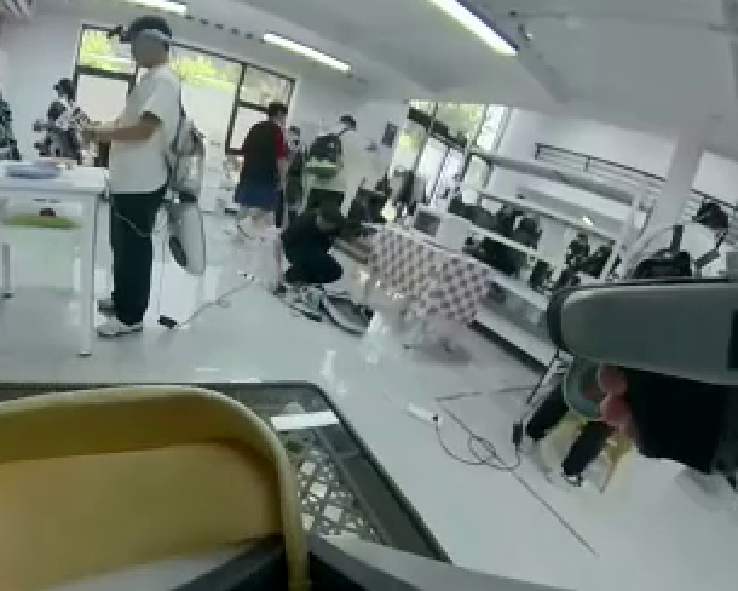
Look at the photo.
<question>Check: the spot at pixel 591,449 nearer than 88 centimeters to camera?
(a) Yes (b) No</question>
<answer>(b)</answer>
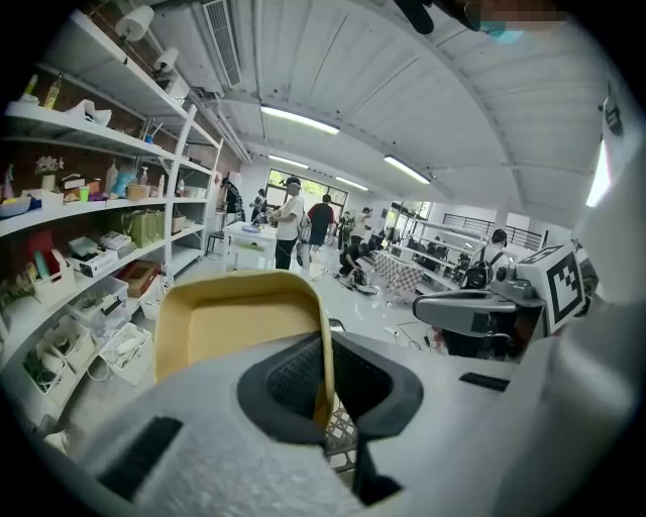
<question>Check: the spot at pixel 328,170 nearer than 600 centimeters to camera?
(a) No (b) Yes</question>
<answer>(b)</answer>
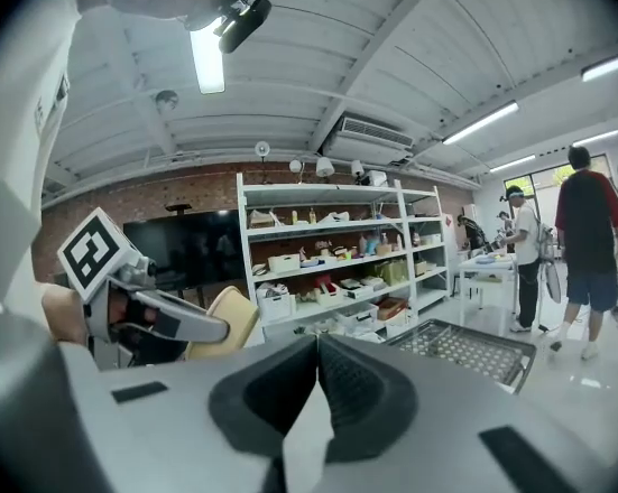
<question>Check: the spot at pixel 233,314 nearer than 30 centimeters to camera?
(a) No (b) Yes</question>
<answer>(b)</answer>
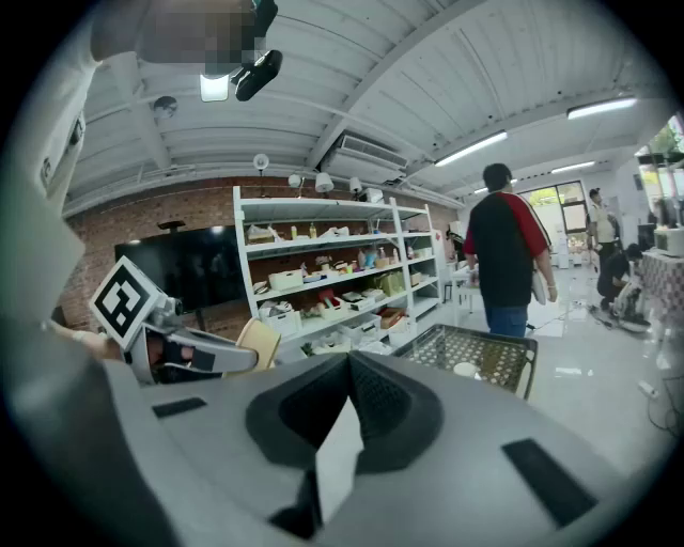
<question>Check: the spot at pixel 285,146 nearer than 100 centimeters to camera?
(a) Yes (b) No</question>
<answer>(b)</answer>
